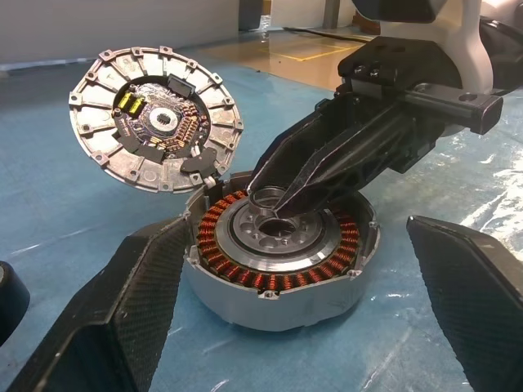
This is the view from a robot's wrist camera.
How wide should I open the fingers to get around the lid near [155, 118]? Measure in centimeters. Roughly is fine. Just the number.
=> 9
